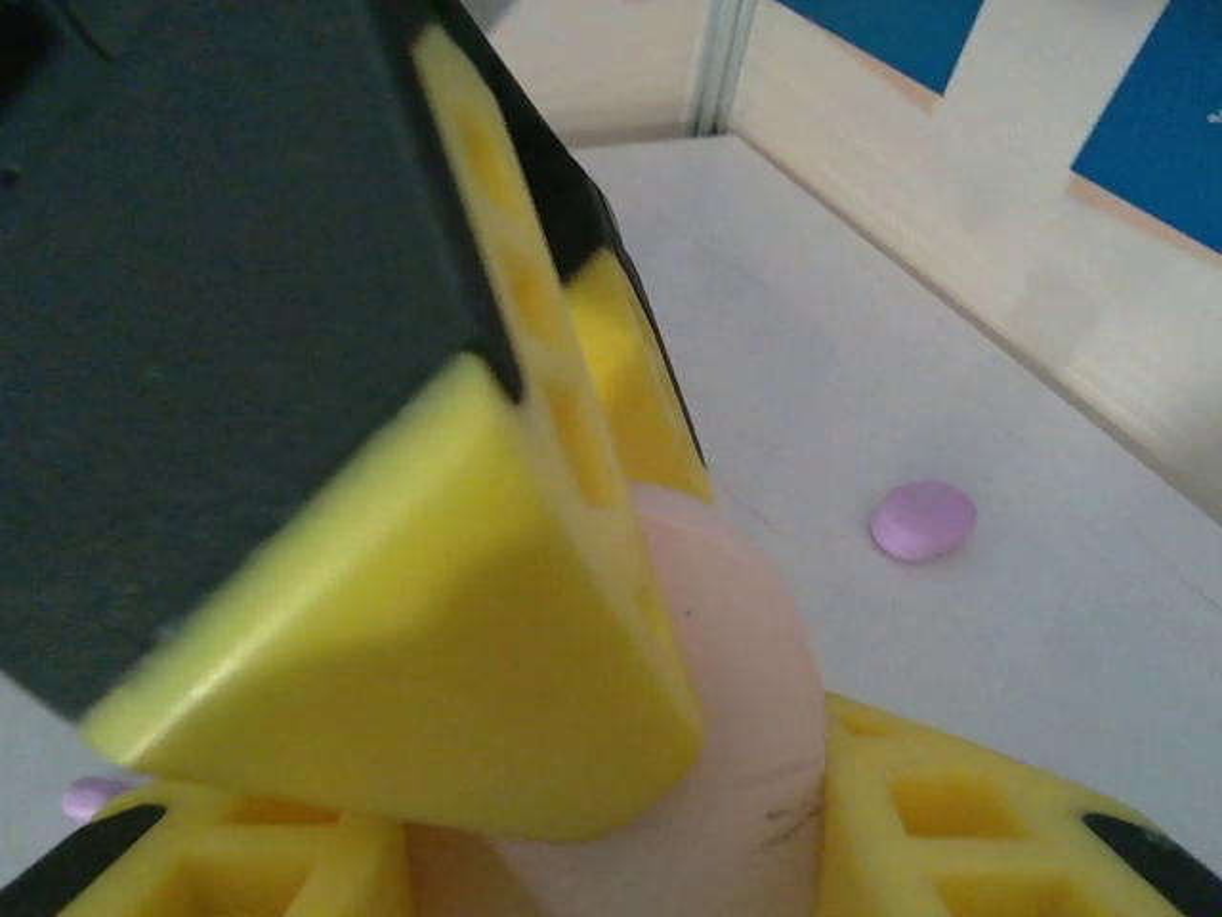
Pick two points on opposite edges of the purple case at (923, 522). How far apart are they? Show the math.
Real span ≈ 4.5 cm
Opposite edges: (891, 490), (952, 551)
Apparent span = √((952 - 891)² + (551 - 490)²) = 86 px
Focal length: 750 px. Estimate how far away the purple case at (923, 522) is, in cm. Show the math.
Depth = focal length × real span / apparent span = 750 × 4.5 / 86 = 39.2 cm
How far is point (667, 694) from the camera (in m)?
0.058
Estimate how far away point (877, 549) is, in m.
0.423
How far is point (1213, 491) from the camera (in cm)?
49.1
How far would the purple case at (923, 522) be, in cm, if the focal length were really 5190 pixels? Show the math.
Depth = focal length × real span / apparent span = 5190 × 4.5 / 86 = 271.6 cm
